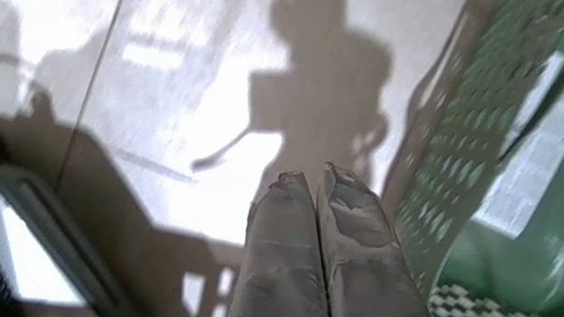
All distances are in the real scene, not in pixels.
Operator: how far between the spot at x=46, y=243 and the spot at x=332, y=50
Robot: 0.371m
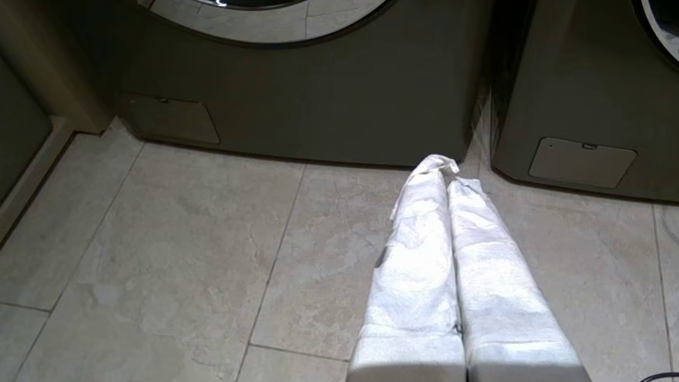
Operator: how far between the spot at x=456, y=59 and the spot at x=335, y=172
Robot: 0.361m
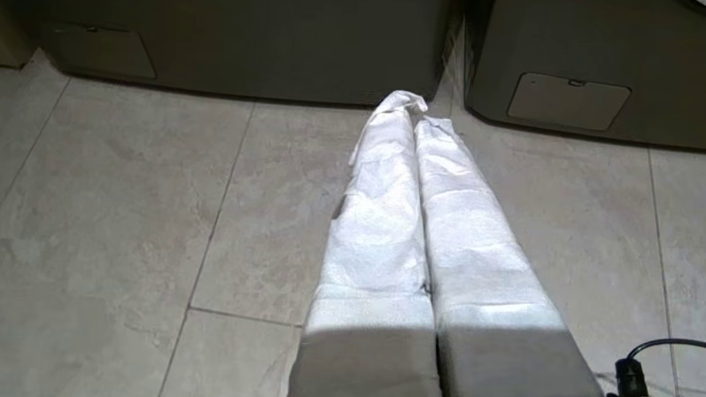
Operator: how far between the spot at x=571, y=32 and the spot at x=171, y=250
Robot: 0.661m
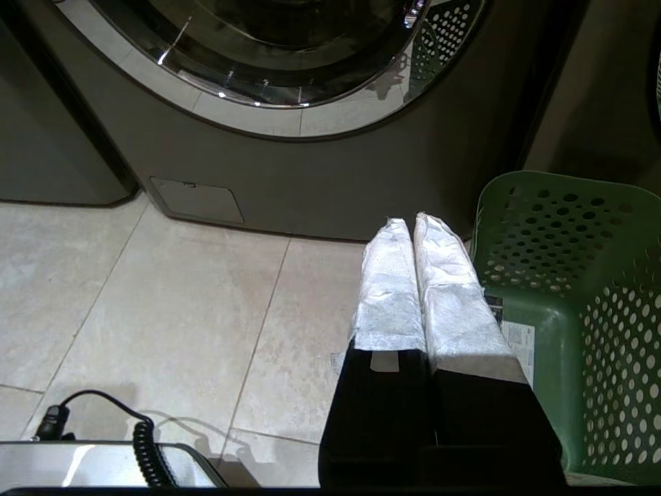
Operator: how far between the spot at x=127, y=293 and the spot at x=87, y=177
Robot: 0.251m
